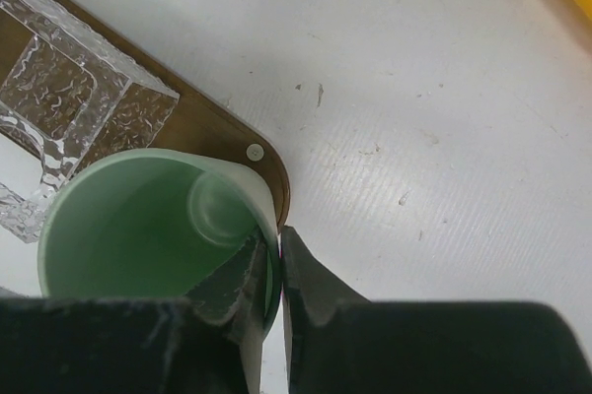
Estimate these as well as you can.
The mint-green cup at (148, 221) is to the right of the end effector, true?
Nope
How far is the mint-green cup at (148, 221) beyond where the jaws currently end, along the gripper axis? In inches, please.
1.2 in
